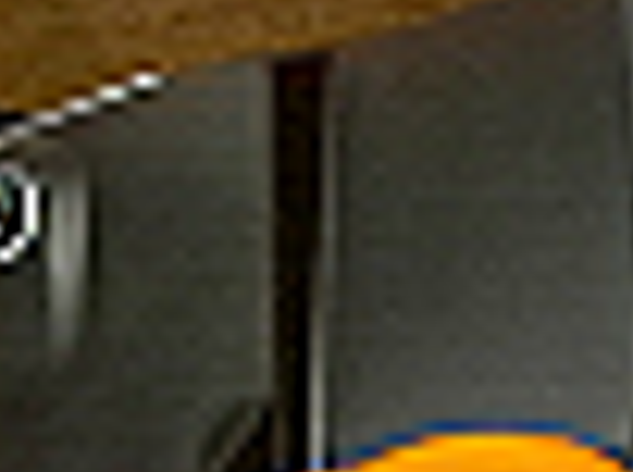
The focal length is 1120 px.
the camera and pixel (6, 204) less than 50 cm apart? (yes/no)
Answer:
no
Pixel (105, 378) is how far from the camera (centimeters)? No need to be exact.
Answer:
61 cm
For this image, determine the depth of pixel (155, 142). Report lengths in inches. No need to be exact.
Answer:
25 in
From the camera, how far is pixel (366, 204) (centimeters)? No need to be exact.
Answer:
58 cm
